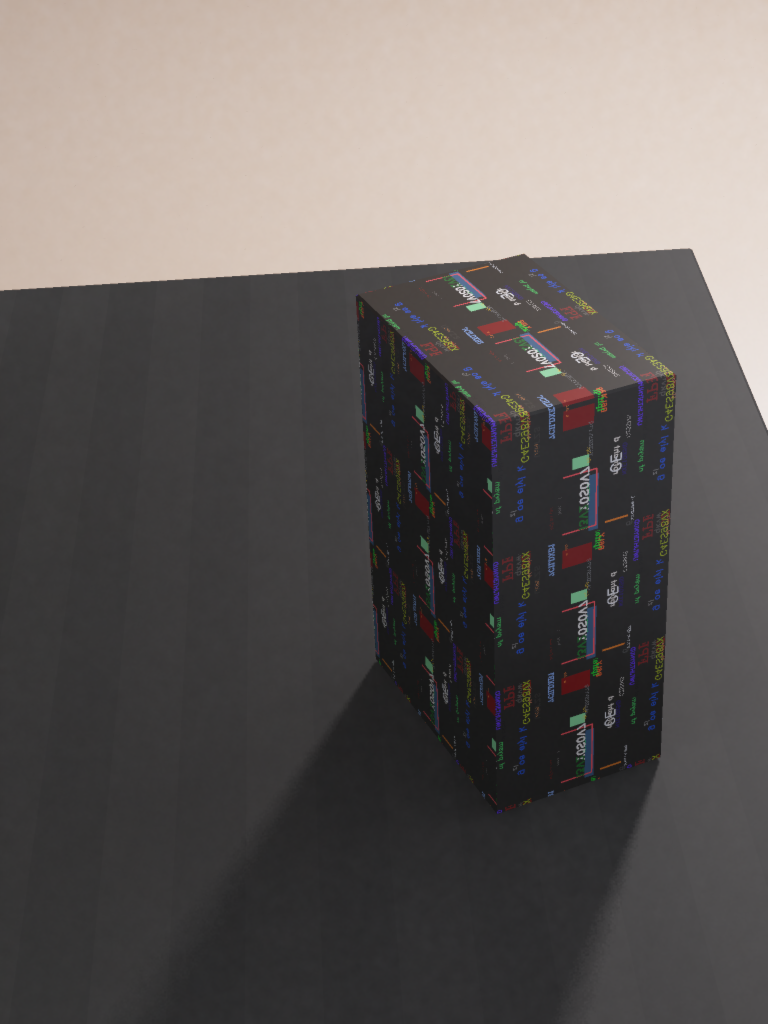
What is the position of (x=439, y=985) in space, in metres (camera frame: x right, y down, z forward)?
(0.018, 0.152, 0.646)

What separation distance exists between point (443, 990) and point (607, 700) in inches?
4.84

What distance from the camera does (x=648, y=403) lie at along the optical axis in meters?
0.650

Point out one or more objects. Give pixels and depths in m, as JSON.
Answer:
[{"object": "box", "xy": [518, 524], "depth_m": 0.651}]

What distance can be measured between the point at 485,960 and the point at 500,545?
0.135 m

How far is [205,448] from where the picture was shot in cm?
93.5

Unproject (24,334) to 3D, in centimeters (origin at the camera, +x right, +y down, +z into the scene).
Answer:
(-18.5, -9.1, 103.8)

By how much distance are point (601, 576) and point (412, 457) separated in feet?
0.254

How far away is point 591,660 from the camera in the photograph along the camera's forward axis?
0.696 metres

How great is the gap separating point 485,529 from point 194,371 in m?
0.374

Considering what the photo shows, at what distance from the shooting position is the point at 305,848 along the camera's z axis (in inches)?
27.69

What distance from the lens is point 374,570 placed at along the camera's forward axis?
0.765 meters

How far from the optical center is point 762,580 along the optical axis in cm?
82.7

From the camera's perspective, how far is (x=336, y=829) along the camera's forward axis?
71.1 centimetres

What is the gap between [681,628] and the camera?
80.2 cm

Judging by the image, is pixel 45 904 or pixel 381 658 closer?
pixel 45 904

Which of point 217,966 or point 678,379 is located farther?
point 678,379

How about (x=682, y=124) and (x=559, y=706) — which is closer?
(x=559, y=706)
